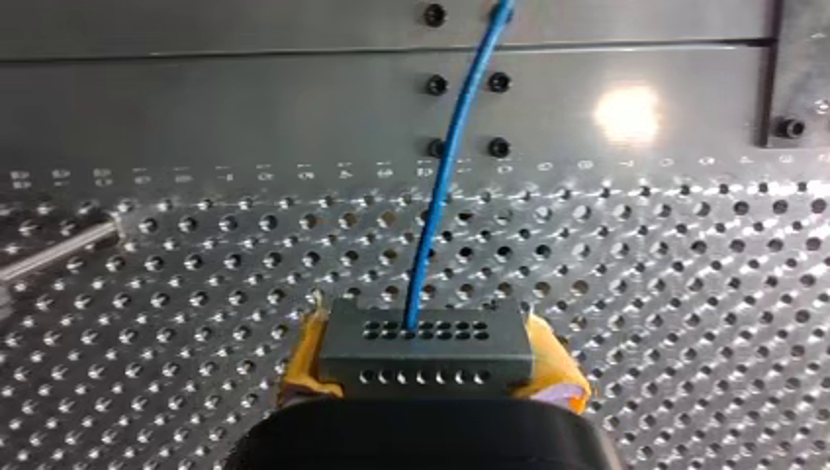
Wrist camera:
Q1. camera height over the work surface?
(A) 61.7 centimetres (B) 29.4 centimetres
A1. B

